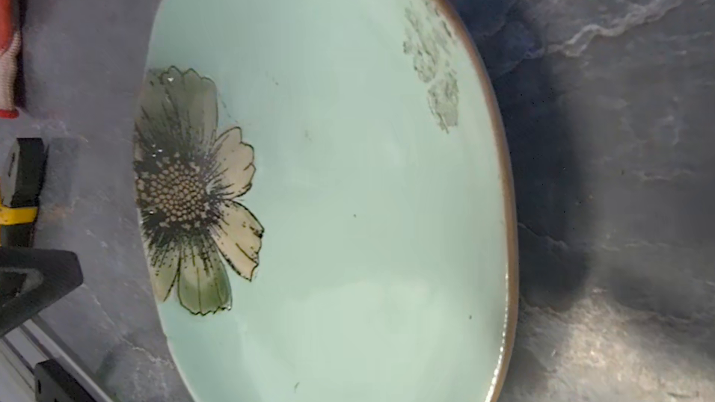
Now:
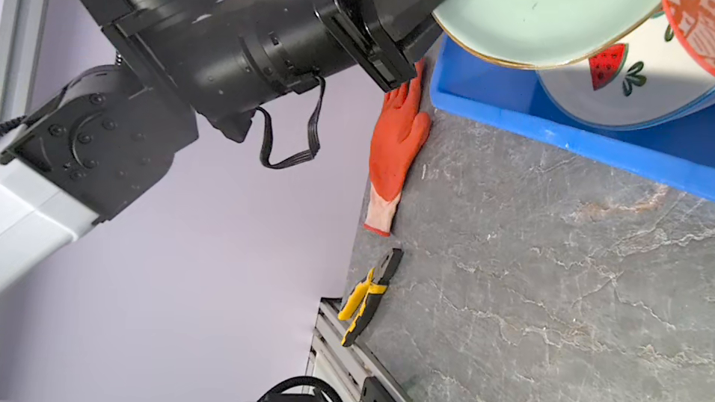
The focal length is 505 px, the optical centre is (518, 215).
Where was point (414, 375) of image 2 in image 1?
[109, 354]
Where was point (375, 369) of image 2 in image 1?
[54, 347]
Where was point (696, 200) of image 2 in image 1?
out of view
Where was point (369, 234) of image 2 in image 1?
out of view
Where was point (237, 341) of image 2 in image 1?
out of view
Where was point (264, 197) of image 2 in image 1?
out of view
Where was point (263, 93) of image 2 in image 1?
moved
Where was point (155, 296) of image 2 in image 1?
out of view
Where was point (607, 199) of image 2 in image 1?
out of view
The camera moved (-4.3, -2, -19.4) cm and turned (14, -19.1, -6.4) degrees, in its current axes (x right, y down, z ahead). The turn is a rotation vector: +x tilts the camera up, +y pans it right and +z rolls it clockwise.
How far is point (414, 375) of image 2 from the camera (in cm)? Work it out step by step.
Same point in image 1: (109, 354)
Lens distortion: small, but non-square pixels can throw off triangulation
Depth ≈ 55.6 cm
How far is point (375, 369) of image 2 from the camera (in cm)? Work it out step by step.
Same point in image 1: (54, 347)
Lens distortion: small, but non-square pixels can throw off triangulation
Depth ≈ 62.3 cm
